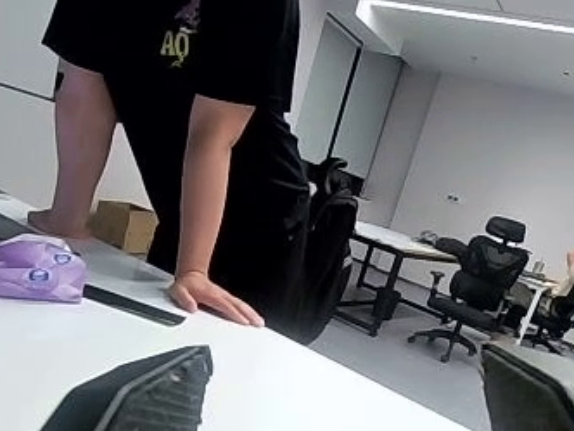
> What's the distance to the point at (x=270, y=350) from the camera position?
78.5 cm.
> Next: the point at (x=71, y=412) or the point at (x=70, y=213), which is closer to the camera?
The point at (x=71, y=412).
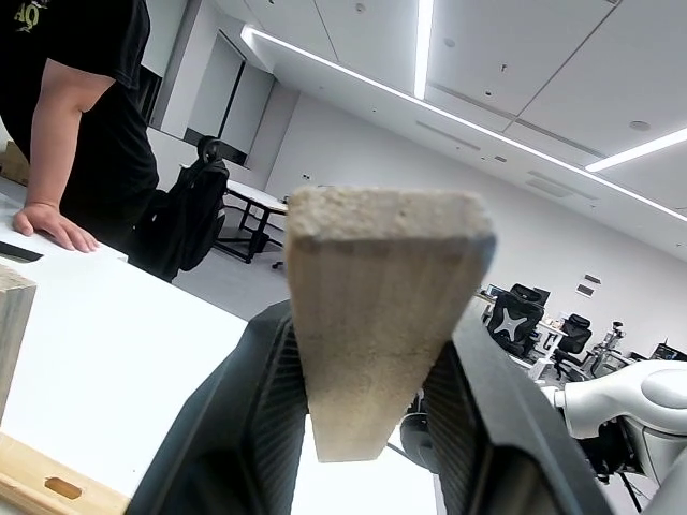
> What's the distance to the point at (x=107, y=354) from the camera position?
45.2 cm.
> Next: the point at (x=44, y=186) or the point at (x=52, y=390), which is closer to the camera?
The point at (x=52, y=390).
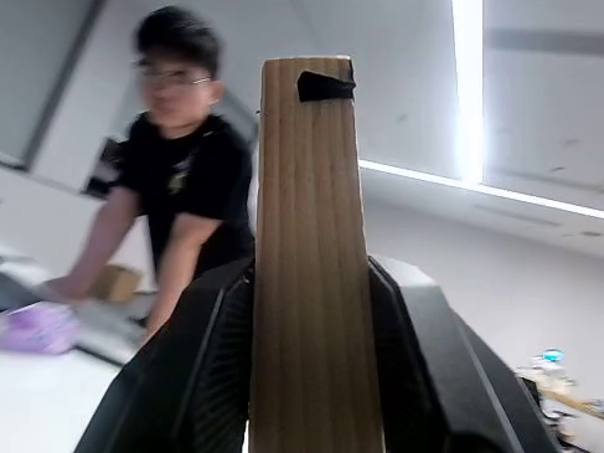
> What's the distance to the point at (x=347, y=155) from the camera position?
10.3 cm.
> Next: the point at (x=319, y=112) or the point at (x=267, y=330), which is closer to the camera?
The point at (x=267, y=330).
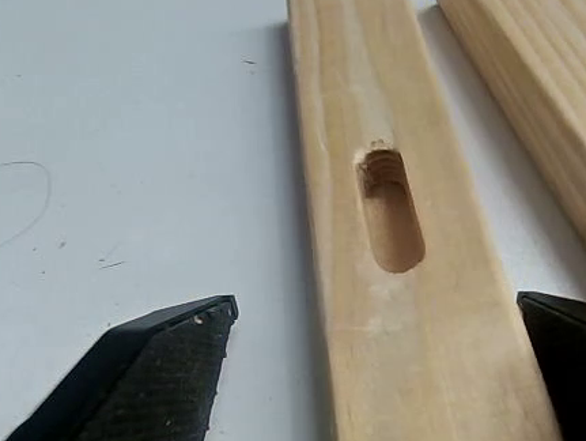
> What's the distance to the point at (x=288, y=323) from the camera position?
9.9 cm.
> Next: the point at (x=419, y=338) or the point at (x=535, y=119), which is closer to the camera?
The point at (x=419, y=338).
